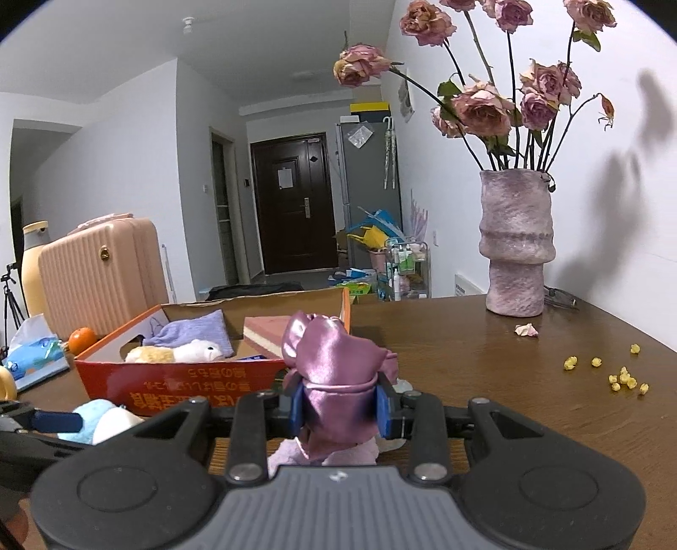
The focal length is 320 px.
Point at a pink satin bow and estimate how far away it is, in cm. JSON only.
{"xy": [339, 365], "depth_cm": 12.4}
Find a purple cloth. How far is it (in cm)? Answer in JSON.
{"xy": [207, 327], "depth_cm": 44.6}
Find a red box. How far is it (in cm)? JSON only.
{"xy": [147, 388], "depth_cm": 27.7}
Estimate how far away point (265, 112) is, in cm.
409.8
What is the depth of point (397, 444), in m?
0.230
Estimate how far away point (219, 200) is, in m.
3.591
